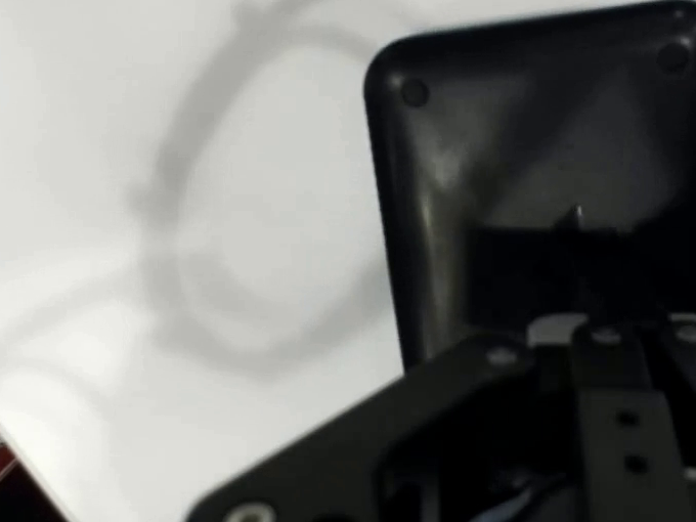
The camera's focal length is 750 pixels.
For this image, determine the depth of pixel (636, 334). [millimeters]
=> 127
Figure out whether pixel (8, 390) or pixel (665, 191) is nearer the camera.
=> pixel (665, 191)
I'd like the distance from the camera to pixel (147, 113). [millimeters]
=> 209
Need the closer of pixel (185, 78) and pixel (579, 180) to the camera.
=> pixel (579, 180)
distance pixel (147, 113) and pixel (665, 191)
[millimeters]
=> 135
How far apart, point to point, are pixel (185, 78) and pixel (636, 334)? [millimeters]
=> 134
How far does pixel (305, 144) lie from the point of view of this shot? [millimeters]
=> 198
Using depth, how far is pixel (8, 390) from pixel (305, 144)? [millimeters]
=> 119
